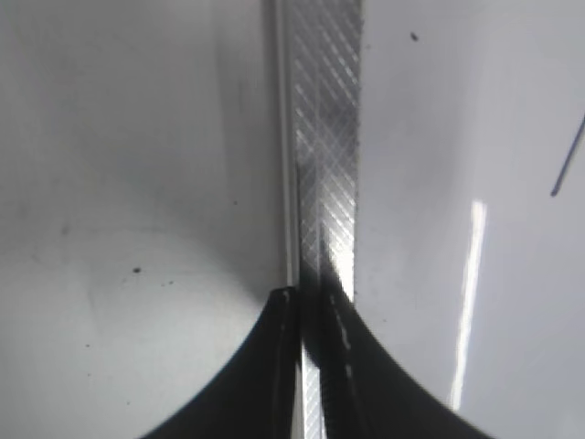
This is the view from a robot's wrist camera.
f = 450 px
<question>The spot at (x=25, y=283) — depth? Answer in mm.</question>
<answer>roughly 111 millimeters</answer>
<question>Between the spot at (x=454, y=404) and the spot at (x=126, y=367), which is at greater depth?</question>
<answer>the spot at (x=454, y=404)</answer>
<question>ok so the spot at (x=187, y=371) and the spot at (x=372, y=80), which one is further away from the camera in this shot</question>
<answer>the spot at (x=187, y=371)</answer>
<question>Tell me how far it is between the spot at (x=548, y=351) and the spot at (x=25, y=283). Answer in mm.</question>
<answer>roughly 156 millimeters</answer>
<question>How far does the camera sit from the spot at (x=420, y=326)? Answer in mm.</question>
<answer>roughly 132 millimeters</answer>
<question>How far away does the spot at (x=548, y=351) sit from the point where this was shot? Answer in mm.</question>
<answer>roughly 148 millimeters</answer>
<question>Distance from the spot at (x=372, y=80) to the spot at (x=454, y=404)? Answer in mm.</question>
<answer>roughly 114 millimeters</answer>
